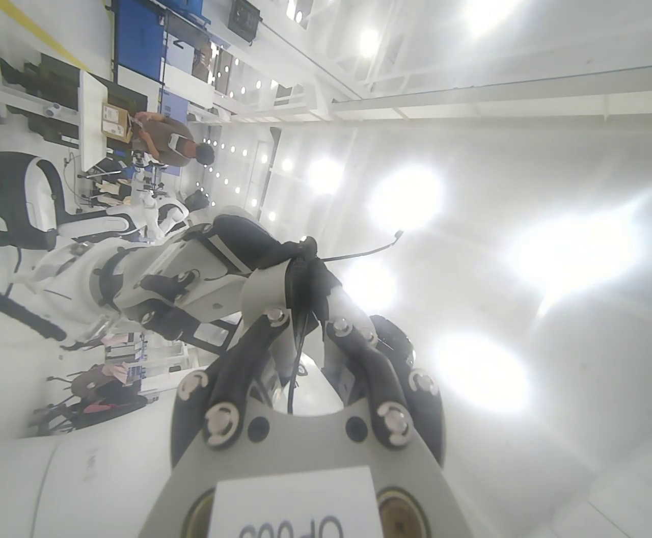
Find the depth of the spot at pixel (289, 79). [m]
Roughly 4.481 m from the viewpoint.
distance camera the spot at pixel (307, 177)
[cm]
I'd estimate 498.3 cm.
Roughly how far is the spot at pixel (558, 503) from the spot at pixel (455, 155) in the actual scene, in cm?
Close to 382.7 cm.
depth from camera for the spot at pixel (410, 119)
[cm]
Roughly 331.8 cm.
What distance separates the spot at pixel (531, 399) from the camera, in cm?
Its depth is about 231.3 cm.
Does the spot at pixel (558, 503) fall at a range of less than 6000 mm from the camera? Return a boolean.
true
